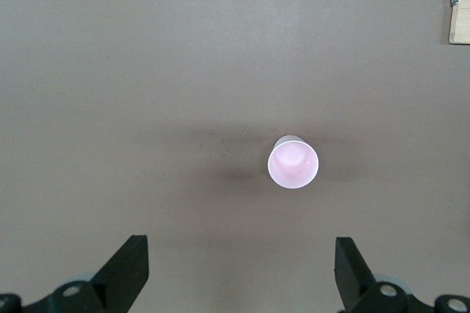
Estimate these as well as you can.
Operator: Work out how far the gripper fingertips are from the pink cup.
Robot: I estimate 0.403 m.
